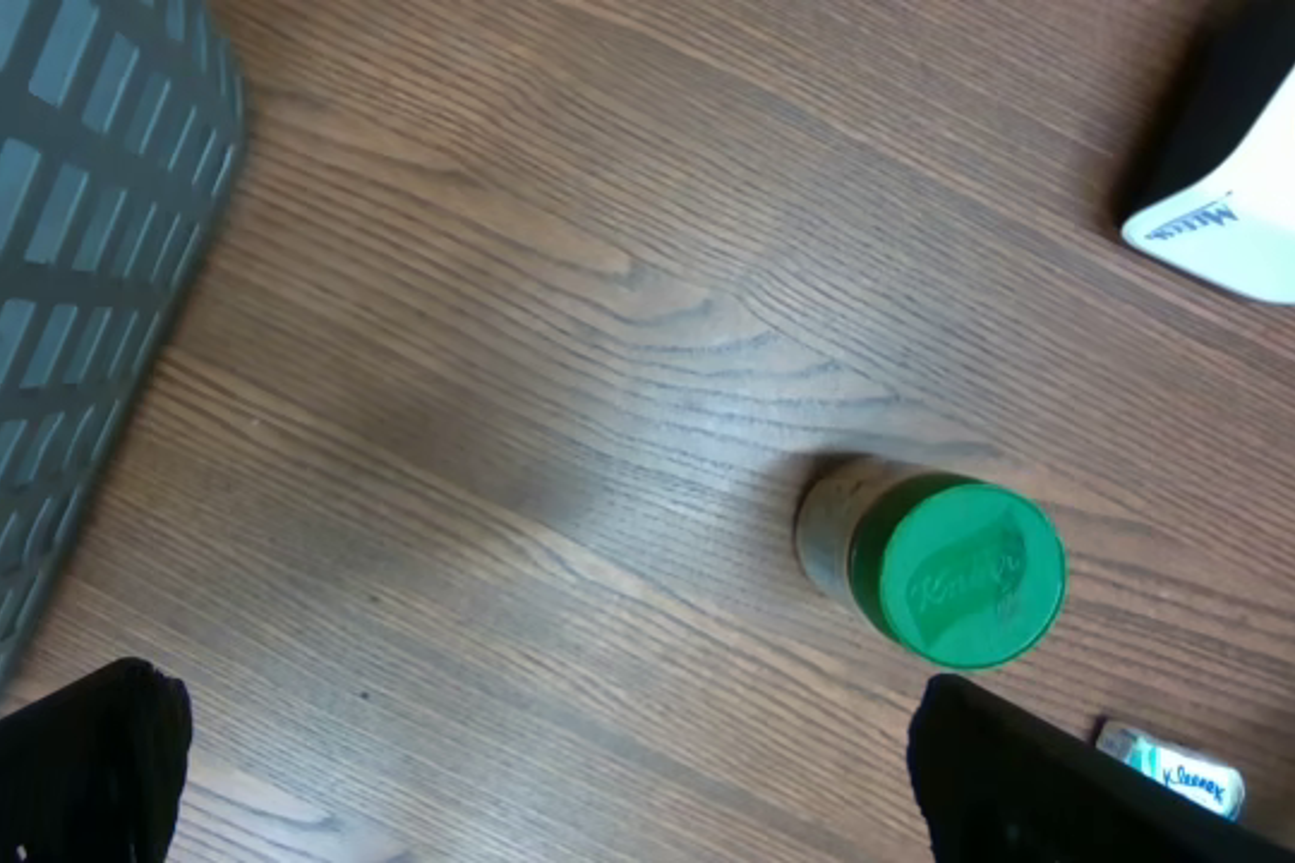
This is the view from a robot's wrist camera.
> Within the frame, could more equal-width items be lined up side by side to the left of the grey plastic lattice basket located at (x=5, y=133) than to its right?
no
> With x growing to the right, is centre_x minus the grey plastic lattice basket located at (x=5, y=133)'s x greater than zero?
yes
